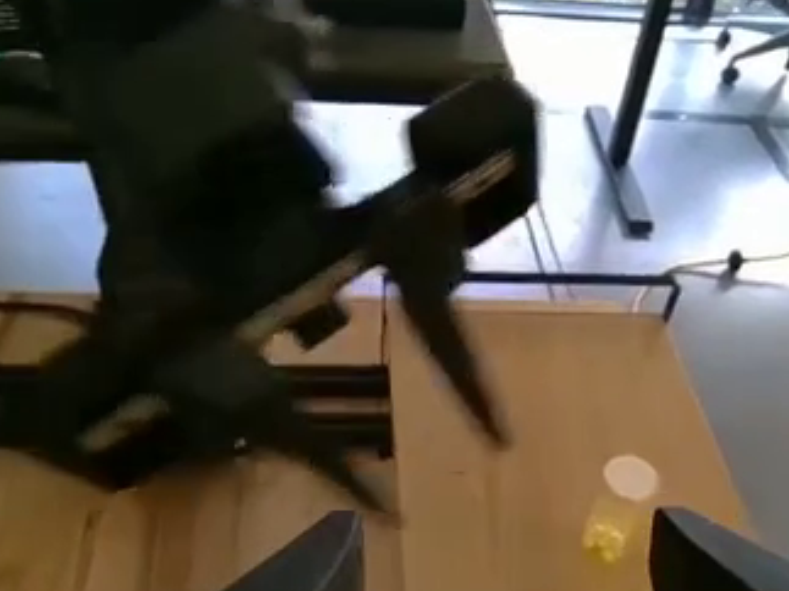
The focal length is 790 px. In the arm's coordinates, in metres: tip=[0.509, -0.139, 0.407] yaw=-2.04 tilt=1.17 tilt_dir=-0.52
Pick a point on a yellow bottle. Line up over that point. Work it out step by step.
Yellow bottle: at (619, 506)
Going straight down, the gripper lands: below the image
Gap right in the image ≈ 0.113 m
Gap up in the image ≈ 0.213 m
Image right, in the arm's axes = (cos(yaw), sin(yaw)) = (cos(-2.04), sin(-2.04)) = (-0.452, -0.892)
Image up, in the arm's axes = (-sin(yaw), cos(yaw)) = (0.892, -0.452)
Move = gap right × image right + gap up × image up = 0.113 × (-0.452, -0.892) + 0.213 × (0.892, -0.452) = (0.139, -0.197) m
Goal = tip + move = (0.509, -0.139) + (0.139, -0.197) = (0.648, -0.336) m
Length of the move = √(0.139² + (-0.197)²) = 0.241 m
Lined up before the move (within 0.02 m)? 0.241 ≥ 0.02, so no
